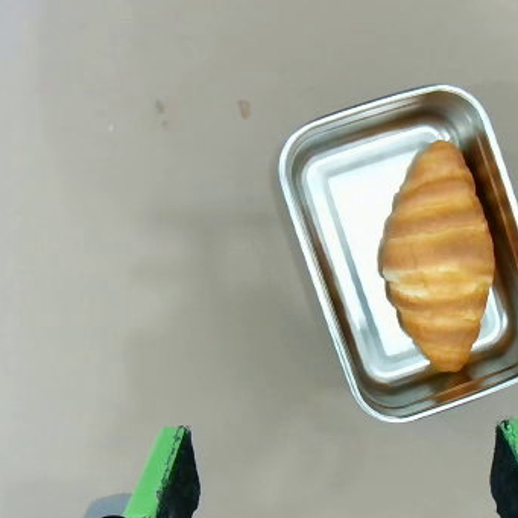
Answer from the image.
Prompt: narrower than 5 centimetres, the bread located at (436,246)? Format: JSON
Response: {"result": false}

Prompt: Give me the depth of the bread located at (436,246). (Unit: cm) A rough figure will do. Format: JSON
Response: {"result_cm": 32}

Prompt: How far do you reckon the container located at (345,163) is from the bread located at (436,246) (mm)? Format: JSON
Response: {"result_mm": 85}

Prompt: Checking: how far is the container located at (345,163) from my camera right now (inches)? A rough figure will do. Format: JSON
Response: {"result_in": 14}

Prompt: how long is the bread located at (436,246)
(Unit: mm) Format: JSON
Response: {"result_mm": 126}

